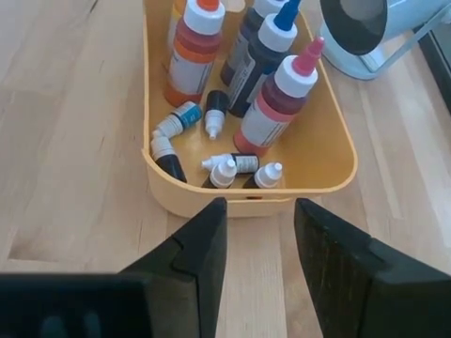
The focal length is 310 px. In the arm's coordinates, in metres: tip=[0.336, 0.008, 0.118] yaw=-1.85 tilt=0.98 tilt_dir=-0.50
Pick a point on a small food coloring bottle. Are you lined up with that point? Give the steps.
Small food coloring bottle: at (198, 36)
Where the gripper would land, going straight down: (189, 294)
Error right in the picture ~ -0.025 m (as if seen from straight overhead; perspective puts the point's pixel right of the landing spot)
Error up in the picture ~ 0.153 m
Picture right, in the arm's axes = (cos(yaw), sin(yaw)) = (cos(-1.85), sin(-1.85)) = (-0.276, -0.961)
Picture up, in the arm's axes = (-sin(yaw), cos(yaw)) = (0.961, -0.276)
Move = error right * picture right + error up * picture up = -0.025 * (-0.276, -0.961) + 0.153 * (0.961, -0.276) = (0.154, -0.018) m
New position = tip + move = (0.336, 0.008) + (0.154, -0.018) = (0.490, -0.010) m
Distance to move = sqrt(0.154**2 + (-0.018)**2) = 0.155 m
Lined up (within 0.02 m)? 0.155 >= 0.02, so no
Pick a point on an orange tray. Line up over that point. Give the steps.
Orange tray: at (313, 149)
Where the gripper would land, going straight down: (189, 294)
Error right in the picture ~ 0.085 m
Error up in the picture ~ 0.110 m
Picture right, in the arm's axes = (cos(yaw), sin(yaw)) = (cos(-1.85), sin(-1.85)) = (-0.276, -0.961)
Picture up, in the arm's axes = (-sin(yaw), cos(yaw)) = (0.961, -0.276)
Move = error right * picture right + error up * picture up = 0.085 * (-0.276, -0.961) + 0.110 * (0.961, -0.276) = (0.082, -0.112) m
New position = tip + move = (0.336, 0.008) + (0.082, -0.112) = (0.418, -0.104) m
Distance to move = sqrt(0.082**2 + (-0.112)**2) = 0.139 m
Lined up before moving (within 0.02 m)? 0.139 >= 0.02, so no
